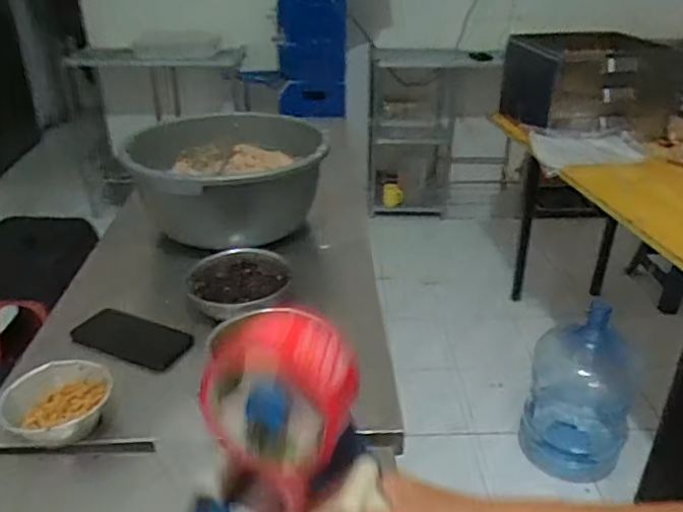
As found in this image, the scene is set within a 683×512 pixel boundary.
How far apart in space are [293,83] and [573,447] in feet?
6.239

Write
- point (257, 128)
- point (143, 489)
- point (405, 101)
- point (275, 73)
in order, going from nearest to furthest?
point (143, 489) → point (257, 128) → point (275, 73) → point (405, 101)

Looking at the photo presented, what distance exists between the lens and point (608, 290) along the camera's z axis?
7.405 feet

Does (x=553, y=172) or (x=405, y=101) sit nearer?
(x=553, y=172)

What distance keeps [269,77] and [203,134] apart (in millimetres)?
1458

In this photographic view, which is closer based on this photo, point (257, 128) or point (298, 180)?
point (298, 180)

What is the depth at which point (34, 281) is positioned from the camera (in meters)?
1.513

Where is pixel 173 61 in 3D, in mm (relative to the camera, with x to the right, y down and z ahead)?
(-621, -719, 2209)

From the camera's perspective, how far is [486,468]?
1643 mm

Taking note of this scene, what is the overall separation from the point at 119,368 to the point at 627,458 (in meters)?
1.292

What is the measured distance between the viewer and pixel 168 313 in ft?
3.329

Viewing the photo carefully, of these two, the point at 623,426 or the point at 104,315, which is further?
the point at 623,426

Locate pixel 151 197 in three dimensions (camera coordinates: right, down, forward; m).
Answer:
(-0.303, -0.093, 0.956)

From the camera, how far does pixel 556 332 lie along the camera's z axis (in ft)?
5.331

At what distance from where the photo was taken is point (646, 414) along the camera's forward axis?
147.4cm

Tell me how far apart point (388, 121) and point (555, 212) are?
850 mm

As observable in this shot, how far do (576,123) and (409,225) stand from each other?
3.647 ft

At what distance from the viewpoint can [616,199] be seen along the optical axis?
1.470 meters

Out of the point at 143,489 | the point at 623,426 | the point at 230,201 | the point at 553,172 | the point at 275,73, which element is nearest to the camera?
the point at 143,489

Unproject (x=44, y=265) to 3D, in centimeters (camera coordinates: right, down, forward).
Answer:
(-75.6, 2.4, 152.1)

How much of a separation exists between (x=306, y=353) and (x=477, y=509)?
15.3 centimetres

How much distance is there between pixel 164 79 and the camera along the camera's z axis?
2.359 meters

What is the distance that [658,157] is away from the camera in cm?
161.5
